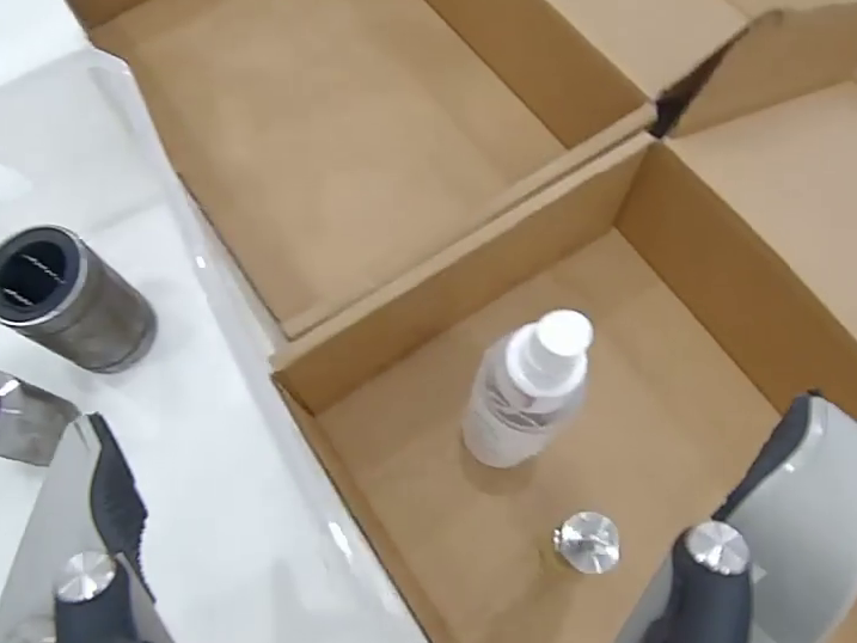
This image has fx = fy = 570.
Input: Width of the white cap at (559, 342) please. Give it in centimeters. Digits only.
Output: 1.7
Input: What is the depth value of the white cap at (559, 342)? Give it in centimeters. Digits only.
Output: 16.2
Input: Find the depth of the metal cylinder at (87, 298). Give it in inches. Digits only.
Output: 10.1
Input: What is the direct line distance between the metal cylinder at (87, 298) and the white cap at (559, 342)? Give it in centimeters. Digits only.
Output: 21.5
